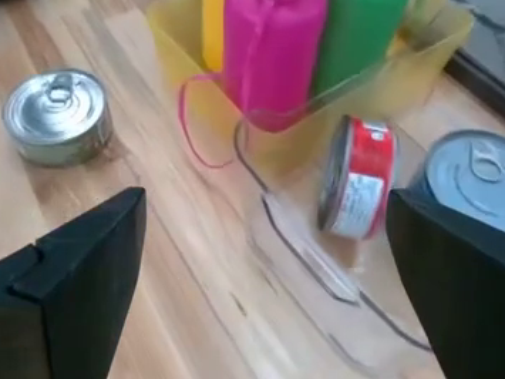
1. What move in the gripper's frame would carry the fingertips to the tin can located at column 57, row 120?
145 millimetres left, 70 millimetres down, 257 millimetres forward
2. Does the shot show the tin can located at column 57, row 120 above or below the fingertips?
above
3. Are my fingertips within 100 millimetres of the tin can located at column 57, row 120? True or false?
false
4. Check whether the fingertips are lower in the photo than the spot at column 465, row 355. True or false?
false
